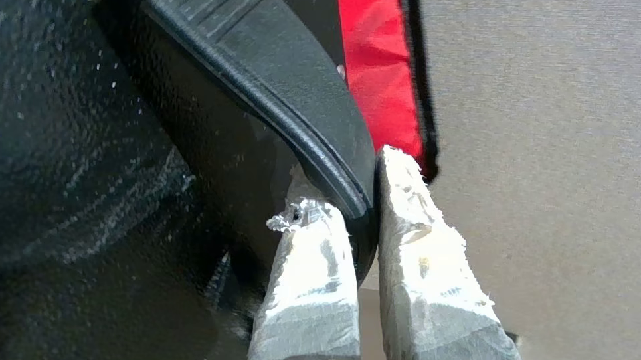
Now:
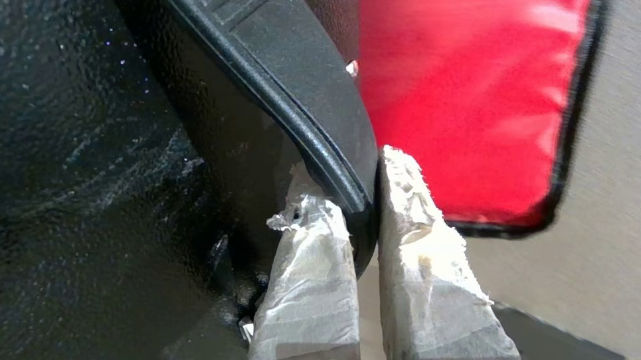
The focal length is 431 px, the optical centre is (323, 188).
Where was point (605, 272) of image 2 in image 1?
[476, 260]
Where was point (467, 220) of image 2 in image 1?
hidden
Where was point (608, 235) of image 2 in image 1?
[469, 228]
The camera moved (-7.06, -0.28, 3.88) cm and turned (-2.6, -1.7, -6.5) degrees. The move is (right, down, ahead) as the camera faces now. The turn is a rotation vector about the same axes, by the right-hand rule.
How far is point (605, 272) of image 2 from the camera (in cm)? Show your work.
In image 1: (476, 260)
Lens distortion: small
Without the rotation = (476, 260) rotated by (2.6, 1.7, 6.5) degrees = (481, 258)
Disparity in x = 481 − 605 = -124 px
Pixels from centre = 481 − 323 = 158 px
Depth = (focal length × move right − pixels from centre × move ahead) ÷ disparity = (431 × (-7.06) − 158 × 3.88) ÷ (-124) = (-3042.86 − 613.04) ÷ (-124) = -3655.9 ÷ (-124) = 29.5 cm
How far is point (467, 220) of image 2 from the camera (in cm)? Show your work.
In image 1: hidden, so can't triangulate
Depth by eye ≈ 32.1 cm
